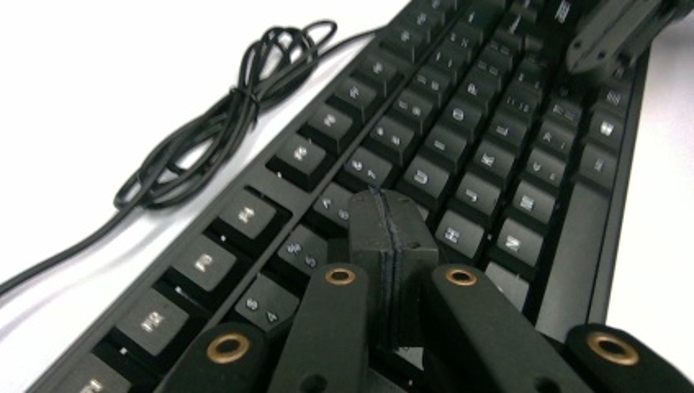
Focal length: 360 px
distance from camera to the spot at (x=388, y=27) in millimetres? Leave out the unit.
174

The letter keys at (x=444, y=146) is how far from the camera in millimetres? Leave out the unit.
137

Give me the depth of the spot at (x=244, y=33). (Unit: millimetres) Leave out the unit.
192

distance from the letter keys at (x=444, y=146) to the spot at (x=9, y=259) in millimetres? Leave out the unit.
156

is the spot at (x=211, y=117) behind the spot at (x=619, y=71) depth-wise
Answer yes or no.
No

